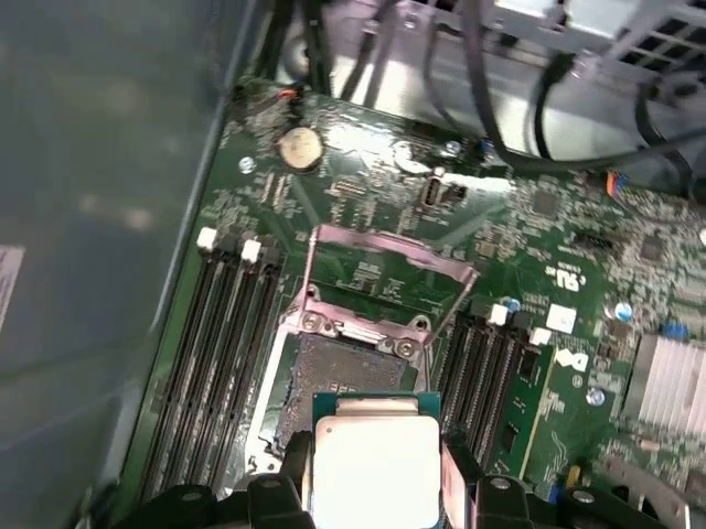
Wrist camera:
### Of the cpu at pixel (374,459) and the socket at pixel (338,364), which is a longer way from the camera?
the socket

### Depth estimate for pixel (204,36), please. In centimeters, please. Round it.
17 centimeters

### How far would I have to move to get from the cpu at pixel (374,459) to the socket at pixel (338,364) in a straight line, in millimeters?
66 millimeters

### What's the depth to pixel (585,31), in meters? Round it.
0.14 meters

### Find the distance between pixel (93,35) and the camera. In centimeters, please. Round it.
11 centimeters

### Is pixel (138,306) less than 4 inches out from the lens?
no

